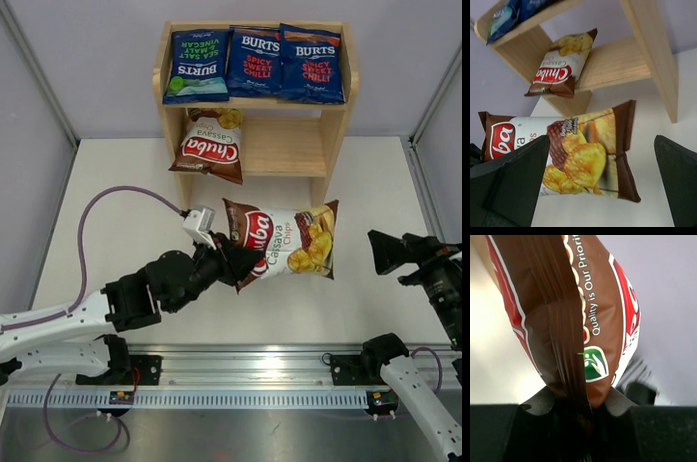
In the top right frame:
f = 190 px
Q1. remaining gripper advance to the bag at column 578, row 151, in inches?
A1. 2.2 in

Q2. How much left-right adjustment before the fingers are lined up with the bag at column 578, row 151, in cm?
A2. left 3.6 cm

